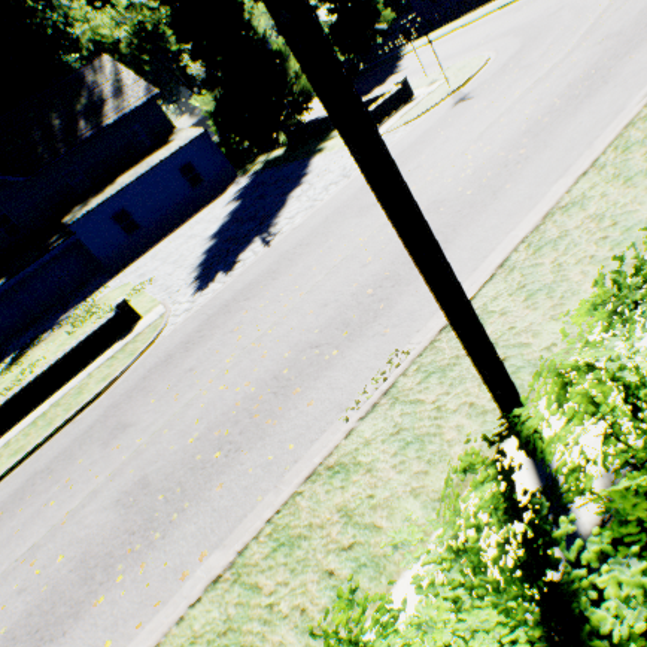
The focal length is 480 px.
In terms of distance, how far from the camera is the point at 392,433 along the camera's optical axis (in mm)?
5698

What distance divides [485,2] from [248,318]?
104 ft

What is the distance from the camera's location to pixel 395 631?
277 centimetres

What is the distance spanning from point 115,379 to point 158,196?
65.7 ft

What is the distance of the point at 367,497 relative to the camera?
5.20 m

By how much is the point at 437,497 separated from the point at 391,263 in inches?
219

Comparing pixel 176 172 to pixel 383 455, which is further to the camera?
pixel 176 172

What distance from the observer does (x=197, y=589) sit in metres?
5.65

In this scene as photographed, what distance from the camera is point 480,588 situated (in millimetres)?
2335

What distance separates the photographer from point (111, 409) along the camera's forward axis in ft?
39.3

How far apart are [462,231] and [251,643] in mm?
7042

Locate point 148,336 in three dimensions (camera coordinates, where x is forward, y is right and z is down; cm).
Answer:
(1459, -513, 34)

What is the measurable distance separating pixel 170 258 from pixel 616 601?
22702mm

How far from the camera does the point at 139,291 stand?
20795 mm

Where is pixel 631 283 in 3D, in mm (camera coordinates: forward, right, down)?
(3065, 2083, -270)

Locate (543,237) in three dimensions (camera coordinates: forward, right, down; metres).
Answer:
(6.92, 3.33, -1.30)

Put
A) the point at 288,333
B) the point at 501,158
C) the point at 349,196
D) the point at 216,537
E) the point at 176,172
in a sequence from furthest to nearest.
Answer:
the point at 176,172, the point at 349,196, the point at 501,158, the point at 288,333, the point at 216,537

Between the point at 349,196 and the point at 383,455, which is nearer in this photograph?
the point at 383,455

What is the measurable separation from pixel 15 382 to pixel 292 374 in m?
17.1

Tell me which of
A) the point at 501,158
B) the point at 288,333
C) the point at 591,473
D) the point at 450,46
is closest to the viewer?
the point at 591,473

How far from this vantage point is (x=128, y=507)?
8.06 metres

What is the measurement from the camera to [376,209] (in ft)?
40.2

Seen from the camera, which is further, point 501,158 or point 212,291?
point 212,291
